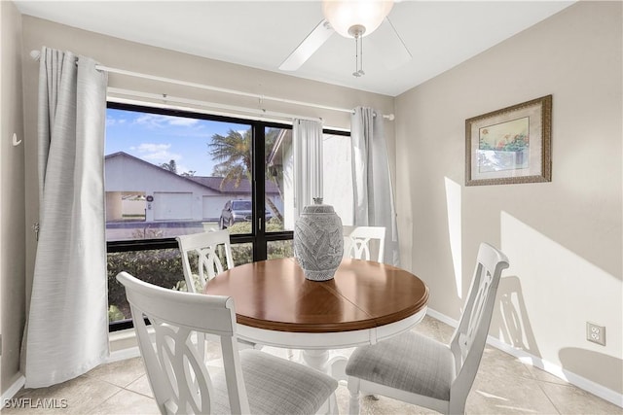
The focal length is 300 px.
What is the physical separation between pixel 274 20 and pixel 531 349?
3.00 m

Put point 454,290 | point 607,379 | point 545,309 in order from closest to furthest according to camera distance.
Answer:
point 607,379, point 545,309, point 454,290

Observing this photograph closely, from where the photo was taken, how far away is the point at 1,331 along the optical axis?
5.71 ft

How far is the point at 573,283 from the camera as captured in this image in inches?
76.5

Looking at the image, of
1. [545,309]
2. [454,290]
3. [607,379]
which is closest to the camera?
[607,379]

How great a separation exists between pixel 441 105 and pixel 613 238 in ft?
5.61

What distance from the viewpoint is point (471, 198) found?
2619 mm

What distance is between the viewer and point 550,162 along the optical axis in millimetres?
2053

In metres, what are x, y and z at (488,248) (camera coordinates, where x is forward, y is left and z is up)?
(1.31, -0.78, -0.18)

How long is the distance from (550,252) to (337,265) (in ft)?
5.42

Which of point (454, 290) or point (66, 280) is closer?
point (66, 280)

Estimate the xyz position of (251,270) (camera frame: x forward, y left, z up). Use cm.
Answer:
(170, 34, -36)

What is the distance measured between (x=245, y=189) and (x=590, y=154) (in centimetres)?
257

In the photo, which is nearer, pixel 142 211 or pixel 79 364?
pixel 79 364

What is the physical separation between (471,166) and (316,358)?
2.09 meters

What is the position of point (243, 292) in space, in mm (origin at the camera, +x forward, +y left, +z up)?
(1309, 299, -374)

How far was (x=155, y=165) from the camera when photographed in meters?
2.47

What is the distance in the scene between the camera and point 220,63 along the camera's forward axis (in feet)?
8.44

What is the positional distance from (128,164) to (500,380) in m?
3.14

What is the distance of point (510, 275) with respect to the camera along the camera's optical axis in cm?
232

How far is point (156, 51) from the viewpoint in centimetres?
234

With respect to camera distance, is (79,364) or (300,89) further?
(300,89)

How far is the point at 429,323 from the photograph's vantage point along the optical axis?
290 cm
